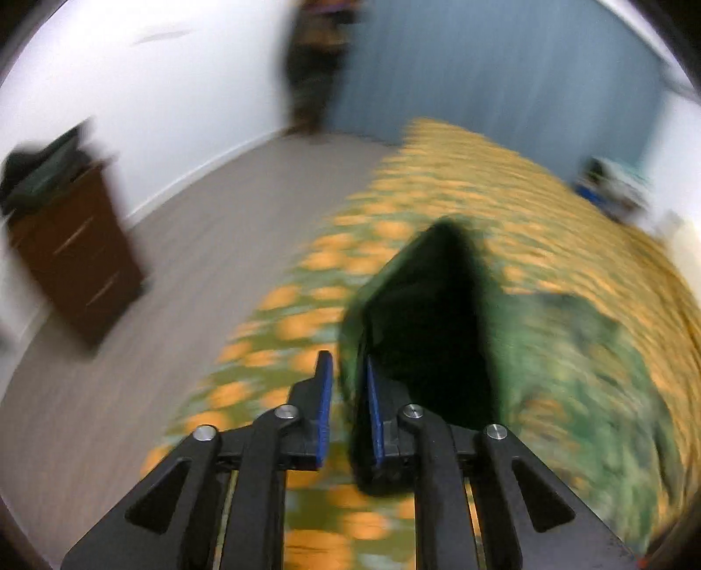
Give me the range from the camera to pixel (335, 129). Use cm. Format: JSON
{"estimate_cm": 229.4}
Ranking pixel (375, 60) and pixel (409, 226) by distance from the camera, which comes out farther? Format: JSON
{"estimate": "pixel (375, 60)"}
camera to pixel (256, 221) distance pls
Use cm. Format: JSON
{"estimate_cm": 130.8}
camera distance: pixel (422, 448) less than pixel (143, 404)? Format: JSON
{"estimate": true}
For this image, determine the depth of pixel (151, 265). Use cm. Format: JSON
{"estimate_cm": 101.8}
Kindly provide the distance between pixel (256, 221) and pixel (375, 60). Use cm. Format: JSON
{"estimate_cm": 176.0}
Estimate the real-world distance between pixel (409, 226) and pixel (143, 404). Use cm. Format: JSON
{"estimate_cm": 97.5}
